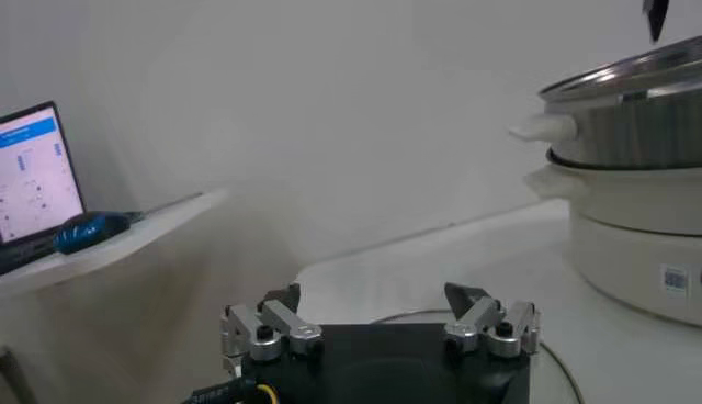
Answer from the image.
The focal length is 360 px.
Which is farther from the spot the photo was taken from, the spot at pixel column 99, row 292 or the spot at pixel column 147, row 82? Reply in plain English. Looking at the spot at pixel column 99, row 292 and the spot at pixel column 147, row 82, the one further back is the spot at pixel column 99, row 292.
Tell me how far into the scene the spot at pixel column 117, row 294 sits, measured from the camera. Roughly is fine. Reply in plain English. Seen from the camera, the spot at pixel column 117, row 294 lies at a depth of 856mm.
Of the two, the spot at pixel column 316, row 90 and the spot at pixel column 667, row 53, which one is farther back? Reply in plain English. Checking the spot at pixel column 316, row 90 against the spot at pixel column 667, row 53, the farther from the camera turns out to be the spot at pixel column 316, row 90.
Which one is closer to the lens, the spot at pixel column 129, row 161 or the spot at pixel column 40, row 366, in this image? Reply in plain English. In the comparison between the spot at pixel column 129, row 161 and the spot at pixel column 40, row 366, the closer to the camera is the spot at pixel column 129, row 161.
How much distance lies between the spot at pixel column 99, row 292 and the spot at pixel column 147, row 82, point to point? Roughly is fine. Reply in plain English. The spot at pixel column 99, row 292 and the spot at pixel column 147, row 82 are 513mm apart.
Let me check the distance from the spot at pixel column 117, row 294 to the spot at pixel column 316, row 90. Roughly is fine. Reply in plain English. The spot at pixel column 117, row 294 and the spot at pixel column 316, row 90 are 673mm apart.
